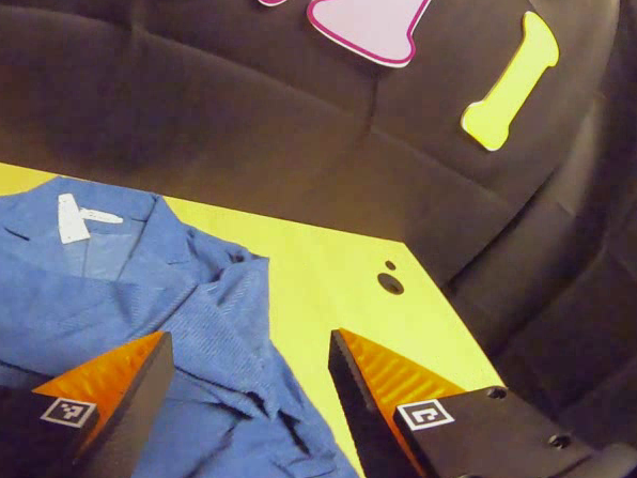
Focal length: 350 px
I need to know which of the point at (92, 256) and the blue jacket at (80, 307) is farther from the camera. point at (92, 256)
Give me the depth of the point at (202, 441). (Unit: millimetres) 224
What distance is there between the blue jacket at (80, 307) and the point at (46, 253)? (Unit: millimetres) 90
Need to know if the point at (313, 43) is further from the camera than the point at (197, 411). yes
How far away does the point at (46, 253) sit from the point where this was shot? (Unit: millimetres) 281
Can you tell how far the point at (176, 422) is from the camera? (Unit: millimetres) 225
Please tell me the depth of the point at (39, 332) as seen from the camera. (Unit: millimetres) 214
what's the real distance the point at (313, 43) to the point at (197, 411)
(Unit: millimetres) 426
